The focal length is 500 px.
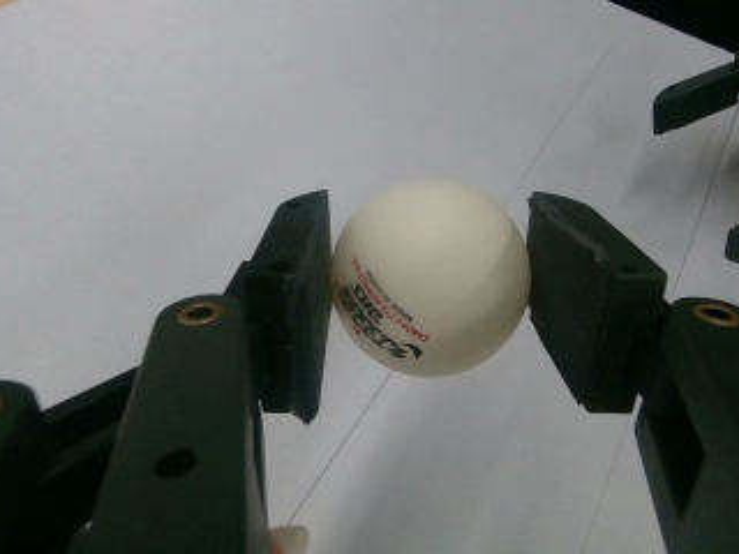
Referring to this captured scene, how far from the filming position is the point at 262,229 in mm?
232

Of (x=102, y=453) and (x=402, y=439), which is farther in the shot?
(x=402, y=439)

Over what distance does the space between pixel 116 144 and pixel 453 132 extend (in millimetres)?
174

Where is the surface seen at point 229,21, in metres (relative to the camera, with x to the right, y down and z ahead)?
(-0.086, -0.158, 0.313)

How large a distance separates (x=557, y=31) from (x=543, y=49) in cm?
3.0

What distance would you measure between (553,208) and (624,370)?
36mm

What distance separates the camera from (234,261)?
221mm

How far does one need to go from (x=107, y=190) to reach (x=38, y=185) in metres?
0.030

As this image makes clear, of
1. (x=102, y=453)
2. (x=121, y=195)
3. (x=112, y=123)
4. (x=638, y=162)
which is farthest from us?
(x=638, y=162)

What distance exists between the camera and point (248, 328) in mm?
83

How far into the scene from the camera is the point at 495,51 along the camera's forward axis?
327 millimetres

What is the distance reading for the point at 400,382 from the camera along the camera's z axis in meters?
0.199

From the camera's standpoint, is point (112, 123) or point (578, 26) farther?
point (578, 26)

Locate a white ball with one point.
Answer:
(430, 278)

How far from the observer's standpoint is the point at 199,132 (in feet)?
0.852

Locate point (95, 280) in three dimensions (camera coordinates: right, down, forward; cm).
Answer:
(-11.2, 0.1, 21.0)

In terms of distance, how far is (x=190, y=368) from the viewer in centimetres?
6.7

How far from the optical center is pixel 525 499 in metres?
0.180
